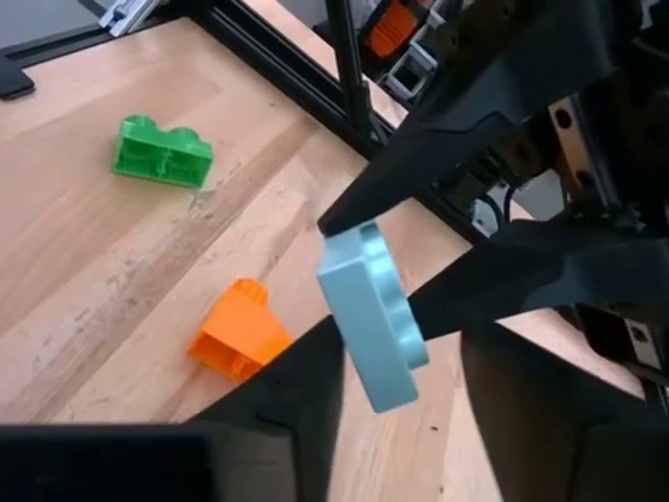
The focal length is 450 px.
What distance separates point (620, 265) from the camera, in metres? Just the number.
0.116
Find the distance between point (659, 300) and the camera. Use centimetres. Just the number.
11.6
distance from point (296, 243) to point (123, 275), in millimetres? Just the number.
141
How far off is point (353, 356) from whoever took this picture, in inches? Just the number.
3.4
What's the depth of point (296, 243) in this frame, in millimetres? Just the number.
385
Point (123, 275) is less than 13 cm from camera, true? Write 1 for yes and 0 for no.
0
